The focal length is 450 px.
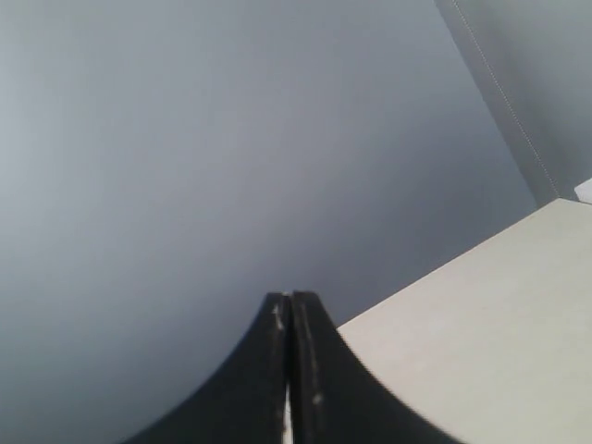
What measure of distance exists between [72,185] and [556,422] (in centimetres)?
85.8

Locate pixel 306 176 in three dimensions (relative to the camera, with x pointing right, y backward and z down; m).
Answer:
(0.025, -0.936, -0.055)

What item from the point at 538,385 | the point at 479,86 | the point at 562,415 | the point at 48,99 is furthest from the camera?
the point at 479,86

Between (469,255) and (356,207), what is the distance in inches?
12.19

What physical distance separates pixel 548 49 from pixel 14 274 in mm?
1179

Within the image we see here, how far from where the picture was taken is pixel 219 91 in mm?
912

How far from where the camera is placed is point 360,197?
3.119ft

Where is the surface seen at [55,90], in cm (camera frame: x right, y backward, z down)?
(-45.7, -88.2, -21.6)

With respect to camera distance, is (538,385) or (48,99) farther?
(48,99)

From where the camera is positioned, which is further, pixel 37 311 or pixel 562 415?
pixel 37 311

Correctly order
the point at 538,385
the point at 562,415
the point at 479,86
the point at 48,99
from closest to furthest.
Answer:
the point at 562,415, the point at 538,385, the point at 48,99, the point at 479,86

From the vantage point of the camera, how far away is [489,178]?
38.51 inches

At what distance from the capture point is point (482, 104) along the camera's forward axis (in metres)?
0.963

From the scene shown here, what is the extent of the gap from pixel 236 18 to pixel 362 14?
25.3cm

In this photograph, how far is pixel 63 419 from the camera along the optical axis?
929 millimetres

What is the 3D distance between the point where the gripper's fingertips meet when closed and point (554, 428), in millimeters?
342

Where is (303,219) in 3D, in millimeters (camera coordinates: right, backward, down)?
(19, -942, 34)

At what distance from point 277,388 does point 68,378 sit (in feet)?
3.318

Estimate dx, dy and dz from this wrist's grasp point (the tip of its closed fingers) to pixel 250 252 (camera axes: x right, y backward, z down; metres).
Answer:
(-0.090, -0.815, 0.071)

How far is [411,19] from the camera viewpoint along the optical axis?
93.7 cm

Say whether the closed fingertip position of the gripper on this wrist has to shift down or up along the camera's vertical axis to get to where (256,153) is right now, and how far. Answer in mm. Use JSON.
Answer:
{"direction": "up", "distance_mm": 133}

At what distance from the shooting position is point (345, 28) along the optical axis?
3.043 ft

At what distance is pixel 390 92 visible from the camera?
3.090ft

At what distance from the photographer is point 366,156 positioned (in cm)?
94.6

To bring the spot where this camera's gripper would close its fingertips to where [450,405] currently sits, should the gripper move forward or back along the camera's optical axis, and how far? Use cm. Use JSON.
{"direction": "forward", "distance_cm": 31.8}

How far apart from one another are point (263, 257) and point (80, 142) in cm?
42.1
